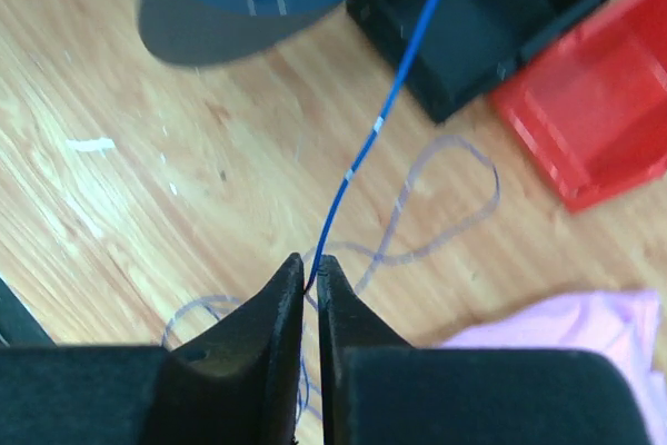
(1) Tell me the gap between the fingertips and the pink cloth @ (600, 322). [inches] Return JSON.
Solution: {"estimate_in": 13}
